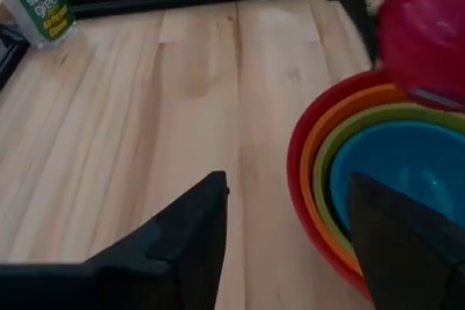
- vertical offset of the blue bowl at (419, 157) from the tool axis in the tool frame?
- down by 10.3 centimetres
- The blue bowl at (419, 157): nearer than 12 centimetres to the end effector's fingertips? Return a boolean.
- false
